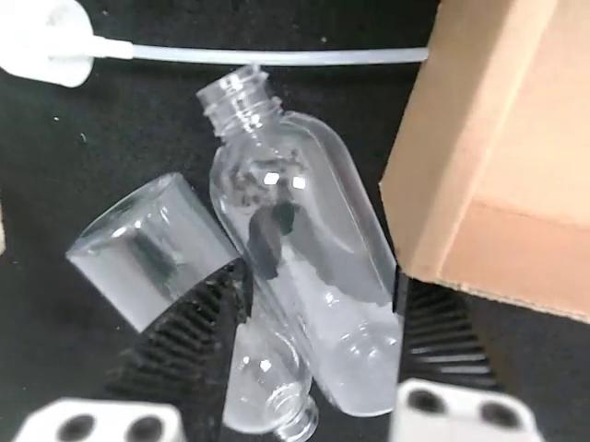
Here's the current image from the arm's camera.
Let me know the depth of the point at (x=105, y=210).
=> 156 mm
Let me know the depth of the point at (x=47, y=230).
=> 163 mm
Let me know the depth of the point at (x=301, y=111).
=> 131 mm
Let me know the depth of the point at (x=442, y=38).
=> 107 mm
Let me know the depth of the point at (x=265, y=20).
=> 120 mm
